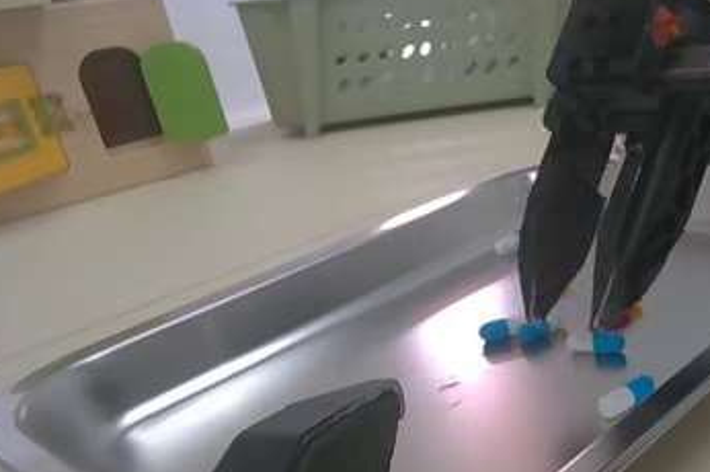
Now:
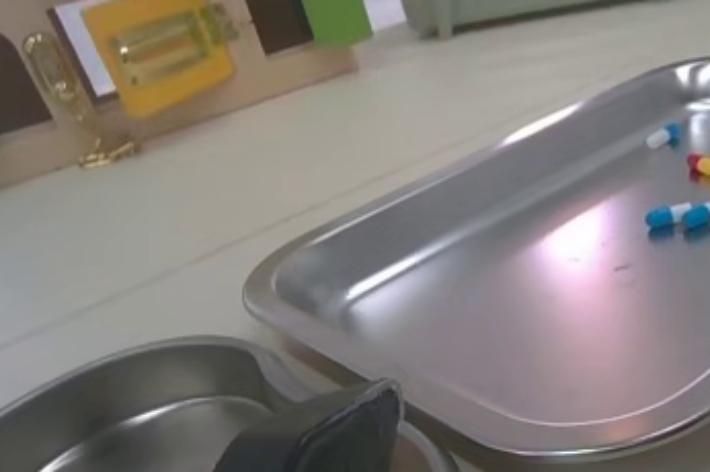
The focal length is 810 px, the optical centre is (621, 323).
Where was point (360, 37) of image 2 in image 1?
[215, 133]
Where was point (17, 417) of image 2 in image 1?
out of view
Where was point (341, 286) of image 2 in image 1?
[124, 408]
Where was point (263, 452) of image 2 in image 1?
on the gripper
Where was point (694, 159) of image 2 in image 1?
hidden
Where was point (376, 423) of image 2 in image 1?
on the gripper
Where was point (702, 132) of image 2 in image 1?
hidden
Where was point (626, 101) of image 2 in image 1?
[479, 205]
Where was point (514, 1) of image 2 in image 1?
[385, 102]
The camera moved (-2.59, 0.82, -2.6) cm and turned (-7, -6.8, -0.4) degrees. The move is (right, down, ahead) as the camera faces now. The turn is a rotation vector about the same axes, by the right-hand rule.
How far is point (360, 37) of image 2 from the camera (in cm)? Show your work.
In image 1: (215, 133)
Lens distortion: too large to triangulate
Depth by eye ≈ 65.1 cm
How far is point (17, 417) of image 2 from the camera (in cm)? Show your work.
In image 1: out of view, so can't triangulate
Depth by eye ≈ 23.4 cm
